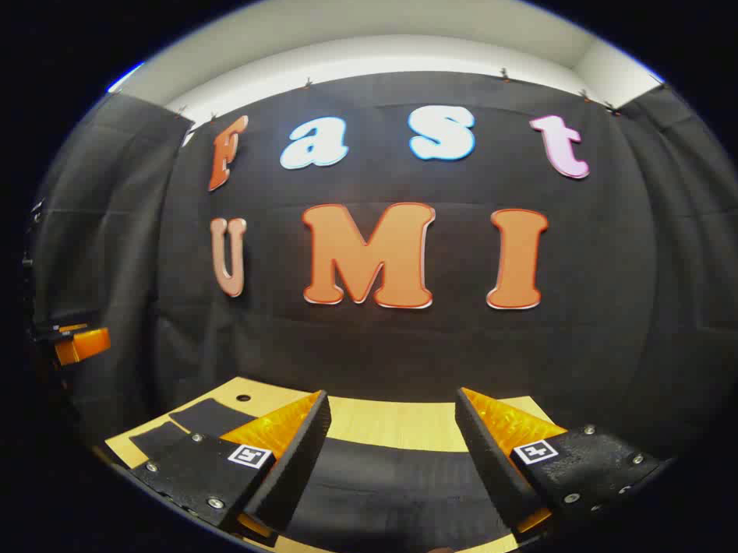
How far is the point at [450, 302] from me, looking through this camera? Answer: 27.8 inches
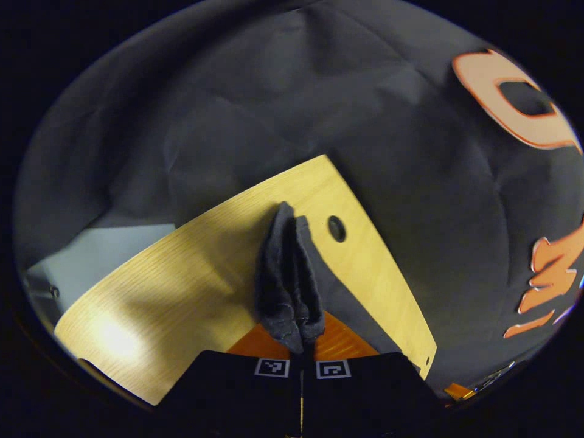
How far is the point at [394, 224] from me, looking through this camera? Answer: 17.9 inches
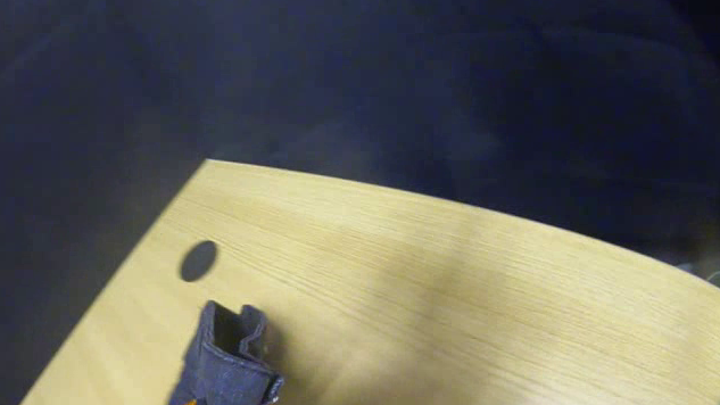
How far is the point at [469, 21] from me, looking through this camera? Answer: 20.2 inches
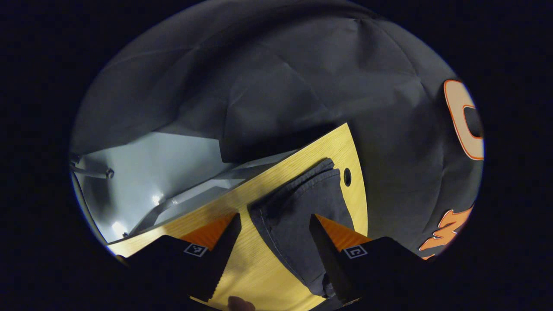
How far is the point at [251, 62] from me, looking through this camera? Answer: 13.5 inches
